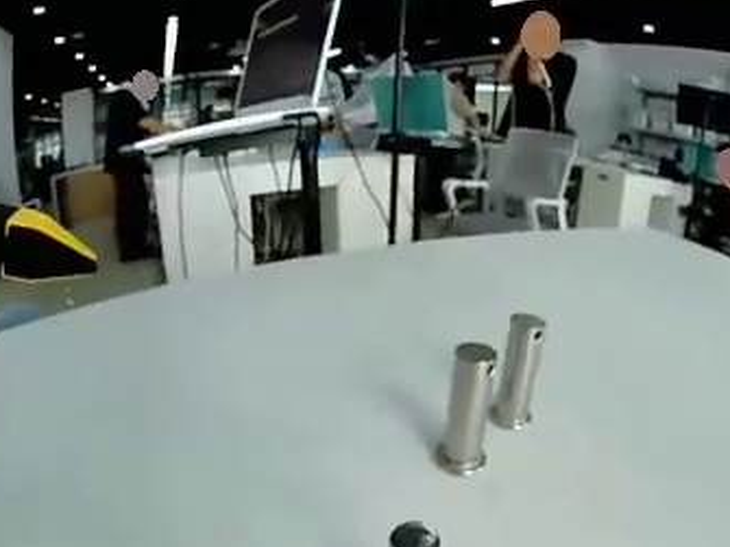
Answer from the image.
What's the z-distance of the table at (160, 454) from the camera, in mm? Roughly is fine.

around 220 mm

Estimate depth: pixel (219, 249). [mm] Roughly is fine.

around 1937 mm

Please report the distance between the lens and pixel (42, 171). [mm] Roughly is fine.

around 3845 mm

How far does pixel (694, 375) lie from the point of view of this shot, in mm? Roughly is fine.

around 298 mm

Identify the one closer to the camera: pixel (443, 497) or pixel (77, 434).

pixel (443, 497)

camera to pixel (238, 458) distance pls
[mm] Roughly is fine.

around 219 mm

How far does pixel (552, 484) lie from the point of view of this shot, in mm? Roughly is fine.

around 198 mm

